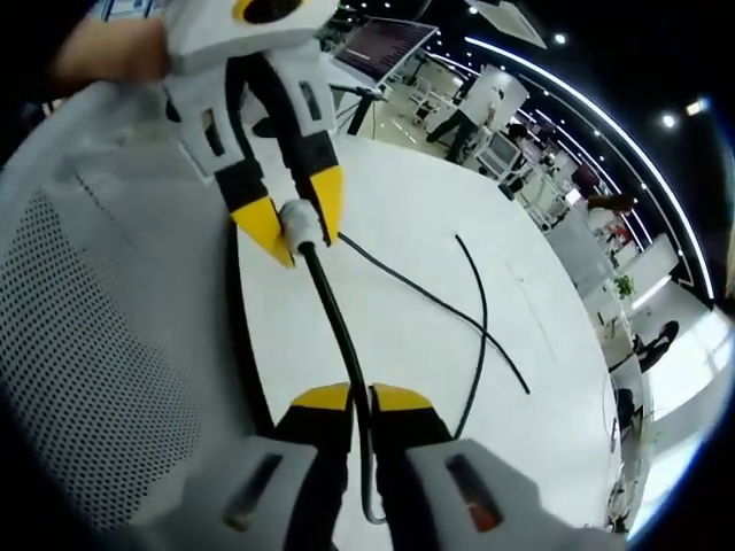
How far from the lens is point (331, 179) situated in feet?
0.406

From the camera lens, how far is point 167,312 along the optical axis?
7.19 inches

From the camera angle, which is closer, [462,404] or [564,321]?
[462,404]

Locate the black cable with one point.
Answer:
[333, 301]

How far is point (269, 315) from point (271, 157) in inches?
11.97

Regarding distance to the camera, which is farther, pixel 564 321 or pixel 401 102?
pixel 401 102

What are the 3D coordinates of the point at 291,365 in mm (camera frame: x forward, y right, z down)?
(216, -74, 84)

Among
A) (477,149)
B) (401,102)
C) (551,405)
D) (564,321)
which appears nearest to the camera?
(551,405)

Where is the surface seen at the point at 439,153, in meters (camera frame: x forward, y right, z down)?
(3.369, 1.143, -1.990)

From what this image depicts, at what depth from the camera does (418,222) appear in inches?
17.60

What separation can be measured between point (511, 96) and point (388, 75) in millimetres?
5099

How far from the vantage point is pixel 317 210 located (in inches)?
5.20

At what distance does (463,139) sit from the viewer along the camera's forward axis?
3069 mm

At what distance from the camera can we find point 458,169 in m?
0.784

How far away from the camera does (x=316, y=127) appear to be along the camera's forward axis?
10.7 cm

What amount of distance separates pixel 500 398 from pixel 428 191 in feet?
1.546

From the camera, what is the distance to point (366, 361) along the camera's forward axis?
0.252 m

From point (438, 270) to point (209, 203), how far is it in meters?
0.367
